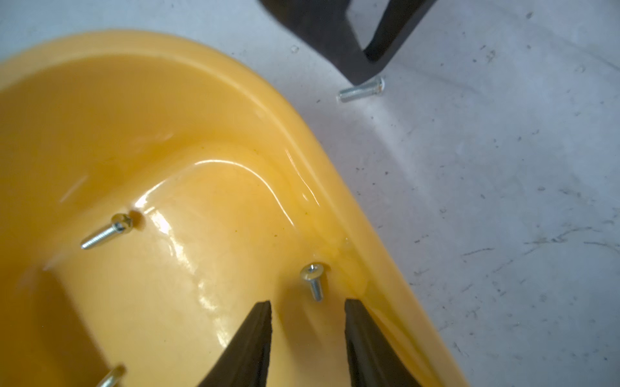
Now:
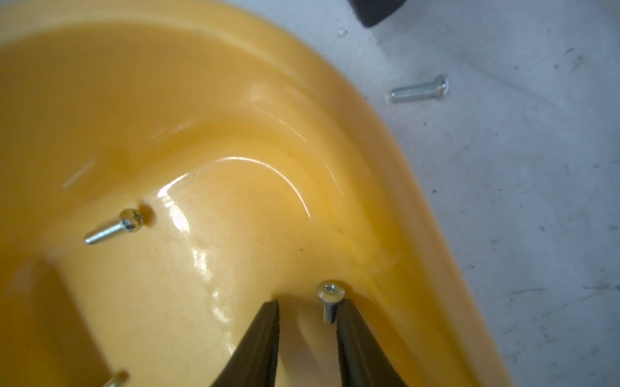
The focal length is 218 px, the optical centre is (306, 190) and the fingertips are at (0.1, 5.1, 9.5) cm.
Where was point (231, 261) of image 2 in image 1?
[213, 252]
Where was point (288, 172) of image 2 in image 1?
[258, 169]
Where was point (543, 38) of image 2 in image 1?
[461, 39]
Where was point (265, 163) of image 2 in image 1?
[238, 163]
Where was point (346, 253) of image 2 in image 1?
[315, 234]
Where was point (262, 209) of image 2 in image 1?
[238, 203]
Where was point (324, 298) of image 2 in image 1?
[308, 278]
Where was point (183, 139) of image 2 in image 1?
[164, 149]
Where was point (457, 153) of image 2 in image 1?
[402, 139]
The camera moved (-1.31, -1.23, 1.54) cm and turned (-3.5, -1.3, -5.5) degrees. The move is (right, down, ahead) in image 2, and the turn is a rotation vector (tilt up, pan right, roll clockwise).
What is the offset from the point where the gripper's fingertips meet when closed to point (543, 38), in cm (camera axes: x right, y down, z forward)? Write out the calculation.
In image 1: (461, 39)
Lens distortion: small
Corrected for the turn = (461, 39) rotated by (3.5, 1.3, 5.5) degrees = (491, 33)
Disparity in x = 491 - 543 = -52 px
Pixels from centre = 491 - 306 = 185 px
Depth = (focal length · move right - pixels from centre · move ahead) / disparity = (218 · (-1.31) - 185 · 1.54) / (-52) = (-285.58 - 284.9) / (-52) = -570.48 / (-52) = 11.0 cm
Right of the camera ≈ 12.1 cm
Down from the camera ≈ -7.2 cm
From the fingertips = (right, down, depth) - fingertips = (12.1, -7.2, 11.0) - (0.1, 5.1, 9.5) = (12.0, -12.3, 1.5) cm
Is that point where the fingertips would close? no
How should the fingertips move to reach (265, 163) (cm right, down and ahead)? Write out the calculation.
In image 1: (238, 163)
Lens distortion: small
Corrected for the turn = (238, 163) rotated by (3.5, 1.3, 5.5) degrees = (246, 143)
Disparity in y = 143 - 163 = -20 px
Pixels from centre = 143 - 190 = -47 px
Depth = (focal length · move down - pixels from centre · move ahead) / disparity = (218 · (-1.23) - (-47) · 1.54) / (-20) = (-268.14 - (-72.38)) / (-20) = -195.76 / (-20) = 9.8 cm
Right of the camera = (x - centre x) · depth / focal length = (265 - 306) · 9.8 / 218 = -1.8 cm
Down from the camera = (y - centre y) · depth / focal length = (163 - 190) · 9.8 / 218 = -1.2 cm
From the fingertips = (right, down, depth) - fingertips = (-1.8, -1.2, 9.8) - (0.1, 5.1, 9.5) = (-1.9, -6.3, 0.3) cm
Is that point where the fingertips would close? no
